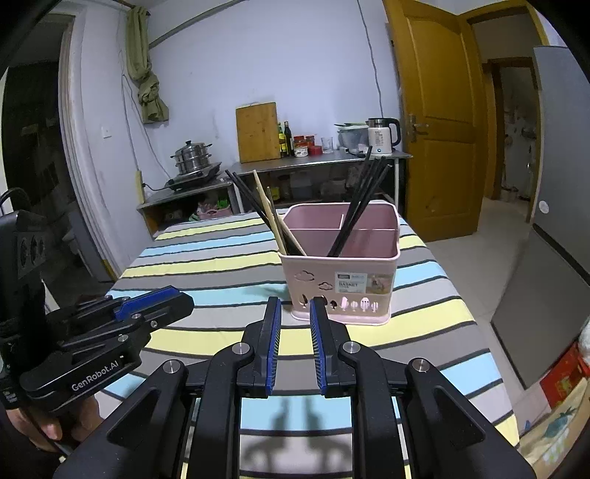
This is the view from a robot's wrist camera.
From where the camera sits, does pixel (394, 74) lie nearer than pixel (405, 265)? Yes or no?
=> no
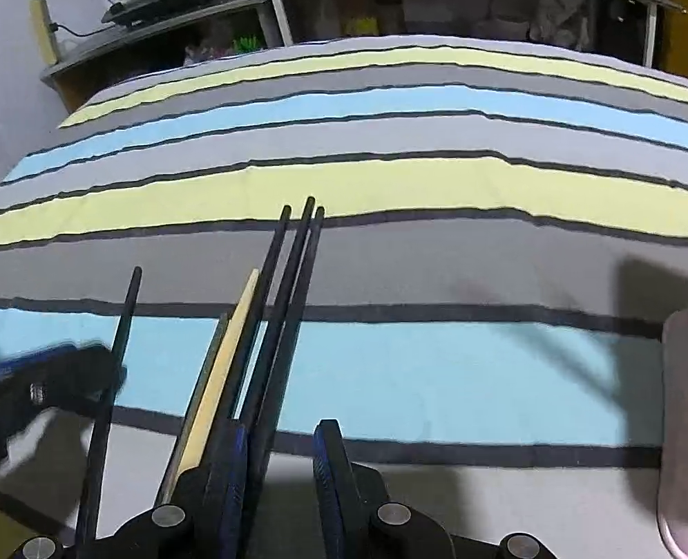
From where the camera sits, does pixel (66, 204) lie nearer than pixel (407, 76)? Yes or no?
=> yes
